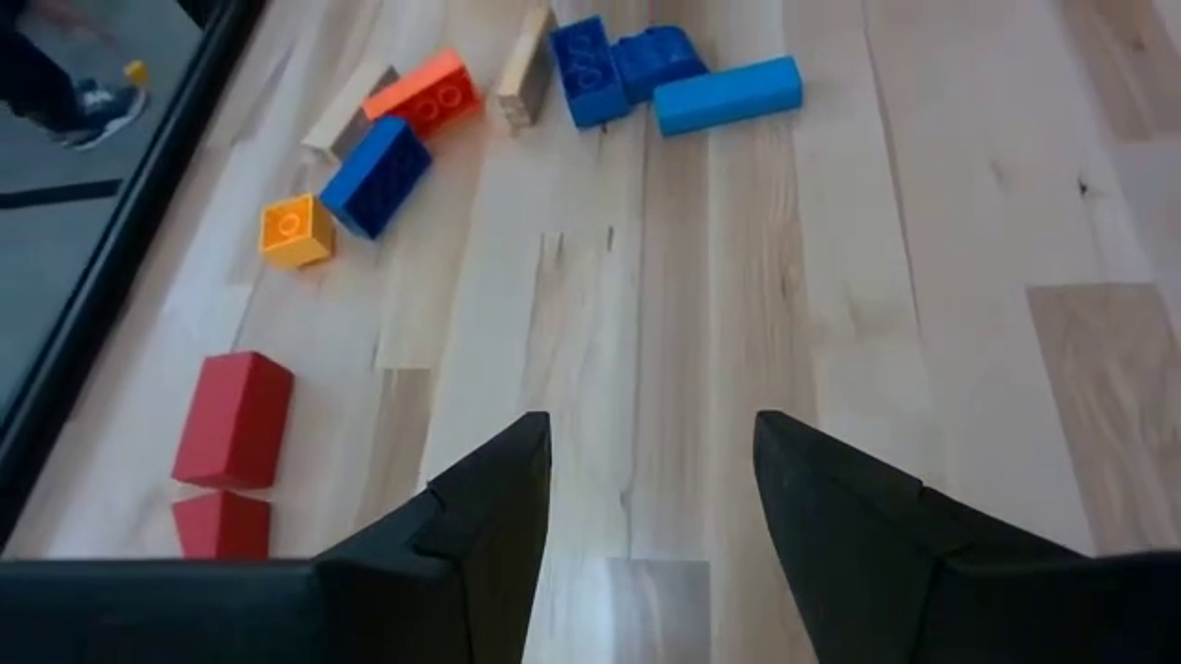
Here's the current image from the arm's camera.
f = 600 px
camera range to the long light-blue bar seen at (727, 96) = 314 millimetres
depth to the red block seen at (235, 415) = 275 millimetres
direct distance the red block seen at (235, 415)–the long light-blue bar seen at (727, 96) = 291 millimetres
the small yellow block seen at (296, 229) width, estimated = 41 millimetres
camera range to the small yellow block seen at (296, 229) = 333 millimetres
